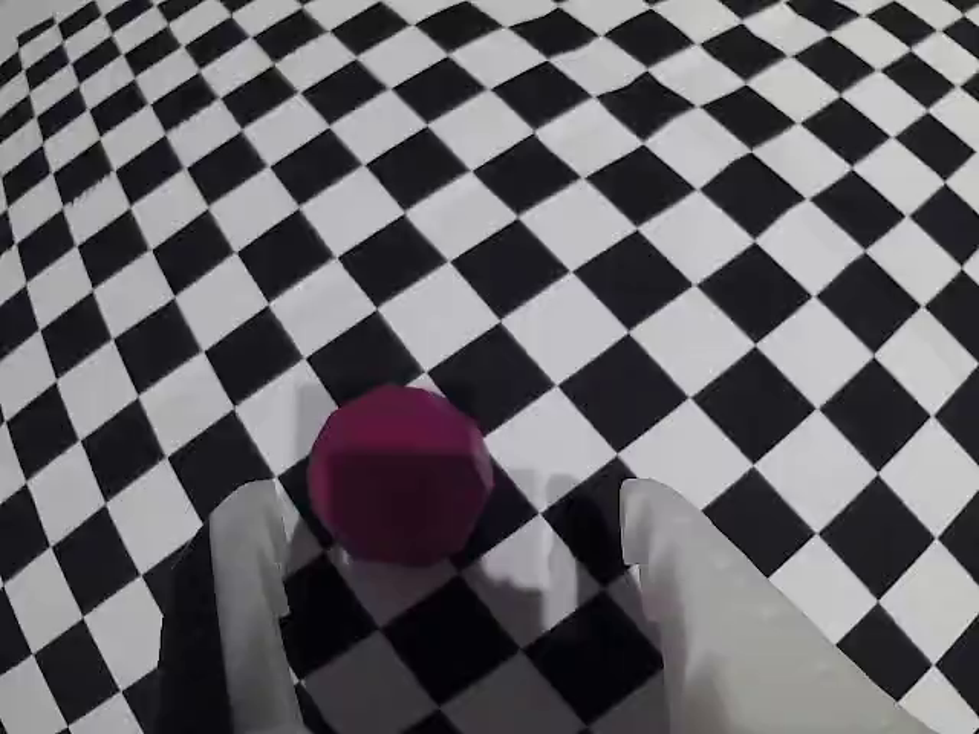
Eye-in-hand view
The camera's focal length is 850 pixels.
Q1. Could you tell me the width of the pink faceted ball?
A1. 3 cm

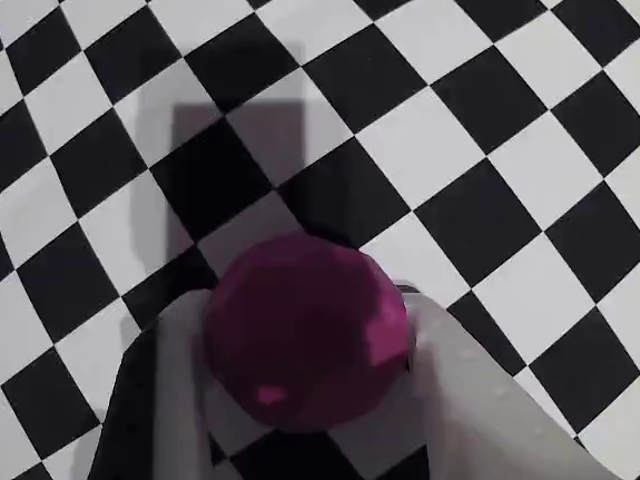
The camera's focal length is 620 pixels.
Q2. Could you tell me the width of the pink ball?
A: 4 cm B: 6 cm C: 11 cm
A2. A

